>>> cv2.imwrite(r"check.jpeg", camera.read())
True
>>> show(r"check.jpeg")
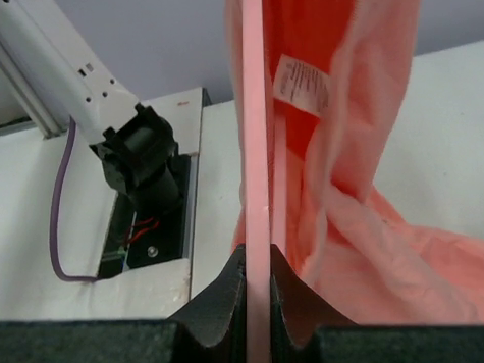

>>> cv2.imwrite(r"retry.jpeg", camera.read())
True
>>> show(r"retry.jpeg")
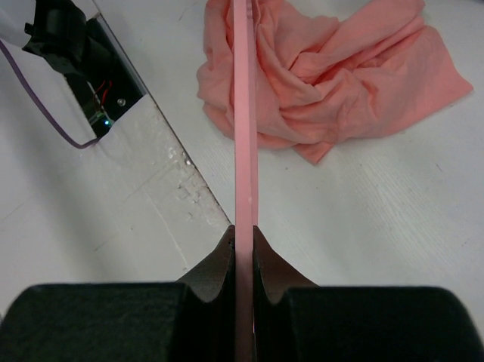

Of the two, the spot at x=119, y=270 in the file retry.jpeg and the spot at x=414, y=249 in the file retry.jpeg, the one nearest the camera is the spot at x=414, y=249 in the file retry.jpeg.
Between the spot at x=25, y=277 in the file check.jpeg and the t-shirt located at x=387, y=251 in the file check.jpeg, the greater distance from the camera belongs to the spot at x=25, y=277 in the file check.jpeg.
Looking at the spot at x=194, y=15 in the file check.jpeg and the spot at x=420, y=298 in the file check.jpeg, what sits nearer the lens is the spot at x=420, y=298 in the file check.jpeg.
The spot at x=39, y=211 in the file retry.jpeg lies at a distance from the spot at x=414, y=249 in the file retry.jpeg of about 63.1 cm.
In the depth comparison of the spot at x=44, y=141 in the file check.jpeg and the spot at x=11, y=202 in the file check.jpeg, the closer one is the spot at x=11, y=202 in the file check.jpeg.
